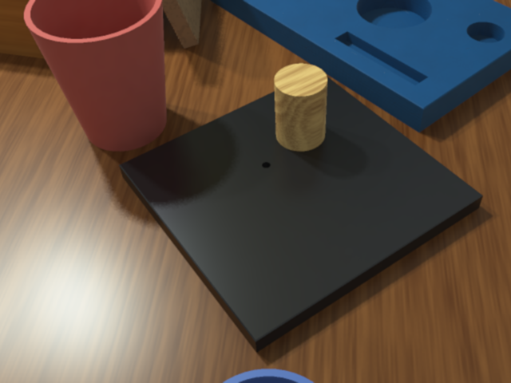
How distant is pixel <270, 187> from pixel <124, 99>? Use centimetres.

Around 9cm

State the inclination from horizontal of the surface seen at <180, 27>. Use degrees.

Around 90 deg

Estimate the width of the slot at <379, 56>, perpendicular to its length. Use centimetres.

Around 1cm

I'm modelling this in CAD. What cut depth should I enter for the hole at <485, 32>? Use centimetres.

Around 1cm

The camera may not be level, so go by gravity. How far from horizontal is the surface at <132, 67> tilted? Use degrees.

Around 83 deg

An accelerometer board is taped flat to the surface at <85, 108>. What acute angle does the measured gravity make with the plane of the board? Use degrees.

Around 7 deg

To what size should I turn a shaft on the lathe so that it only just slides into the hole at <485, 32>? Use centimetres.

Around 2cm

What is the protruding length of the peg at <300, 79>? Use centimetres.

Around 4cm

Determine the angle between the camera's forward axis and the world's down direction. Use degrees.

Around 43 deg

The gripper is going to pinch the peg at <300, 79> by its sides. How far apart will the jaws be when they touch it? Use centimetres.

Around 3cm

